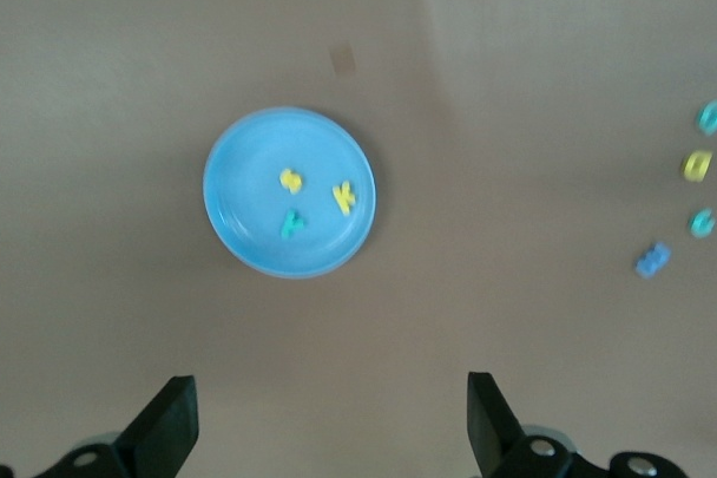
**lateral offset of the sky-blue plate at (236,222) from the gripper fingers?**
Left by 14 centimeters

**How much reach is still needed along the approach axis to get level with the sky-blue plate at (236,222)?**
39 centimeters

